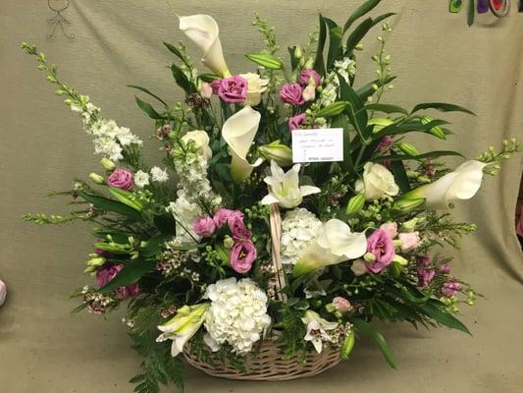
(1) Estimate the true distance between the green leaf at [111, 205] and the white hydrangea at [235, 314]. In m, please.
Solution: 0.31
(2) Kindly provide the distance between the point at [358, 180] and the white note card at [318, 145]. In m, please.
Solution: 0.13
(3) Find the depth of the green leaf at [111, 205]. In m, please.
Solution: 1.43
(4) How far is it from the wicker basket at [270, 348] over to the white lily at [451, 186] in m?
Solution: 0.47
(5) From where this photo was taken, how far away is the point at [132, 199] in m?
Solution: 1.42
